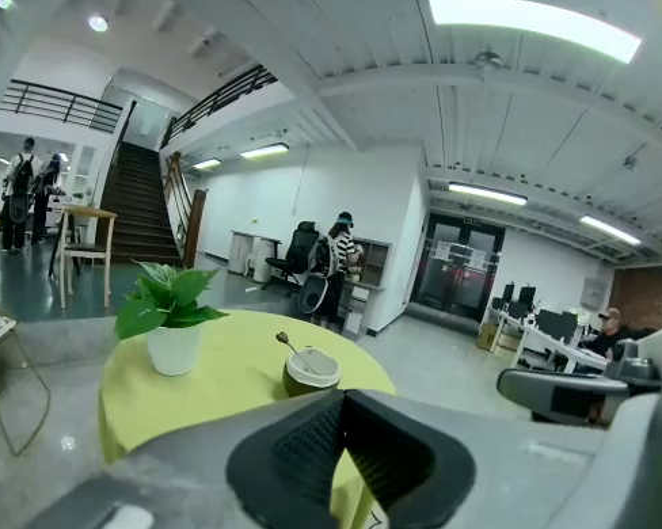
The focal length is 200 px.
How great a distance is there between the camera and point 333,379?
0.990 ft

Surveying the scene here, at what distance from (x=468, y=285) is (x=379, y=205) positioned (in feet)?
9.463

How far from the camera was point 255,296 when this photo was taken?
98.53 inches

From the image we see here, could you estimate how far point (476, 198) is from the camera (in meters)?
3.357

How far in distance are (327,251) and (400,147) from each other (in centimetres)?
195.6

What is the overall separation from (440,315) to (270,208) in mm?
4276

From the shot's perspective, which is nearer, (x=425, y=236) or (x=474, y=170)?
(x=474, y=170)

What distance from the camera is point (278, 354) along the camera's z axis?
45.6cm

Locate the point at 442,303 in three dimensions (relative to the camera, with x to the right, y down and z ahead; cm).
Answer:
(251.5, 84.0, 418.5)

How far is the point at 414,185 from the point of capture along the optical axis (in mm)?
2718

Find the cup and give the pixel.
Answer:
(312, 372)

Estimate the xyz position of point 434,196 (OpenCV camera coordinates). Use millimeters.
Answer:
(2082, -1418, 3810)

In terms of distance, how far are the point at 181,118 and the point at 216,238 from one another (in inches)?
148.56

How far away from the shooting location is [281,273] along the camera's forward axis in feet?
10.405

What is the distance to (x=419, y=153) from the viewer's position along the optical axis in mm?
2685

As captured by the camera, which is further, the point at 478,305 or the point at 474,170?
the point at 478,305

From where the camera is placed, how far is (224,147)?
13.607 feet

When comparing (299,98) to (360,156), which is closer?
(299,98)
